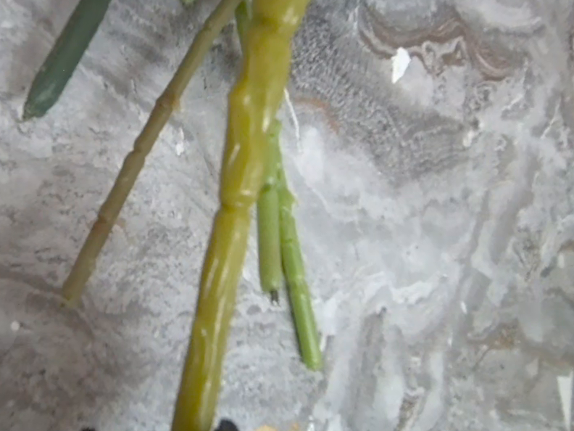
<question>Compute the depth of pixel (23, 150) in camera coordinates. (Unit: cm)</question>
<answer>9.9</answer>
<question>Compute the depth of pixel (188, 273) in camera coordinates. (Unit: cm)</question>
<answer>12.4</answer>
<question>Compute the depth of pixel (19, 415) in camera coordinates. (Unit: cm)</question>
<answer>9.8</answer>
